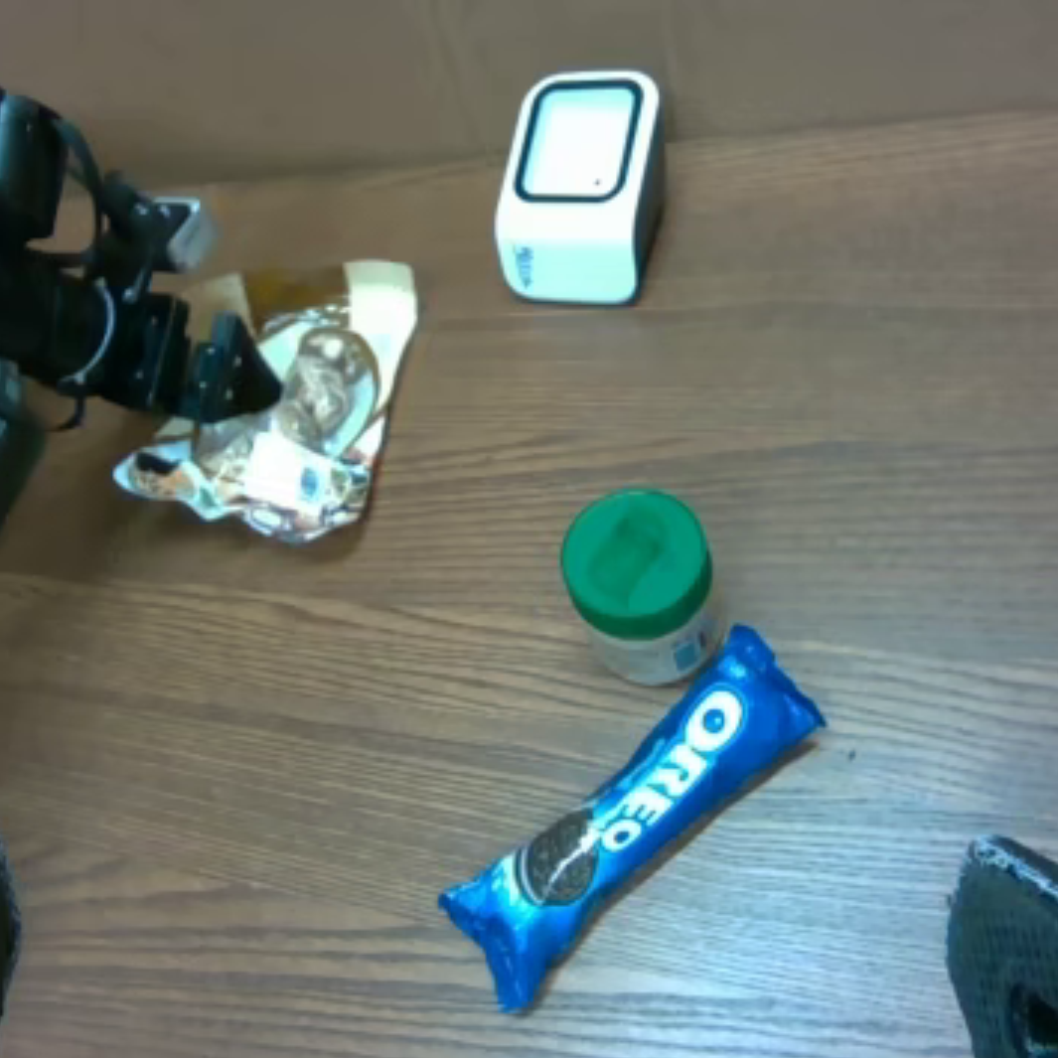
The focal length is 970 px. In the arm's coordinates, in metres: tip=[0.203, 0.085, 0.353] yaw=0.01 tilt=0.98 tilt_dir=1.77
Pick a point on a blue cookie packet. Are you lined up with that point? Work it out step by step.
Blue cookie packet: pixel (740, 719)
Spot straight below the gripper: (720, 1044)
Gap right in the image ≈ 0.024 m
Gap up in the image ≈ 0.126 m
Image right, in the arm's axes = (cos(yaw), sin(yaw)) = (cos(0.01), sin(0.01)) = (1.000, 0.010)
Image up, in the arm's axes = (-sin(yaw), cos(yaw)) = (-0.010, 1.000)
Move = gap right × image right + gap up × image up = 0.024 × (1.000, 0.010) + 0.126 × (-0.010, 1.000) = (0.023, 0.126) m
Goal = tip + move = (0.203, 0.085) + (0.023, 0.126) = (0.226, 0.211) m
Length of the move = √(0.023² + 0.126²) = 0.128 m
Lined up (within 0.02 m)? 0.128 ≥ 0.02, so no
